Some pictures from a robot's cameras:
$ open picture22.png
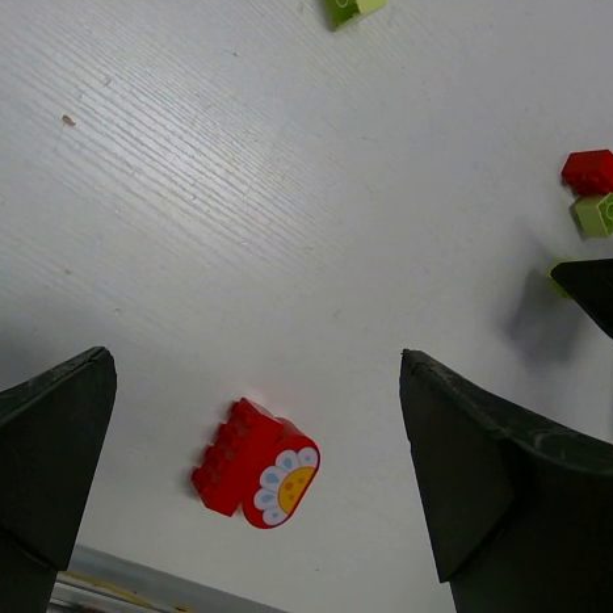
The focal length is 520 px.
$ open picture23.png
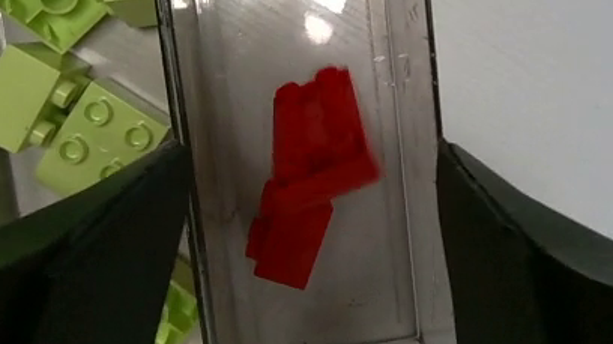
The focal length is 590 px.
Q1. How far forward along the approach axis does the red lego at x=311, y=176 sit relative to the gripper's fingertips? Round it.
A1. 3 cm

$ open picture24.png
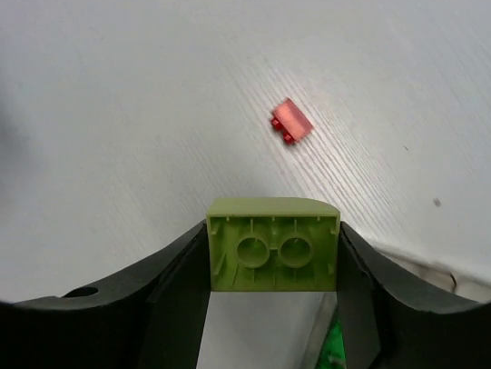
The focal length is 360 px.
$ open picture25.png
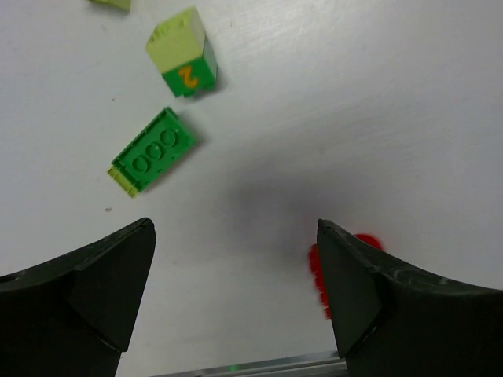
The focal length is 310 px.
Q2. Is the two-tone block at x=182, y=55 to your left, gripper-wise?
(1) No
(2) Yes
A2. 2

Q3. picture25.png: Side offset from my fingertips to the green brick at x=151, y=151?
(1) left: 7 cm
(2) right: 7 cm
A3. 1

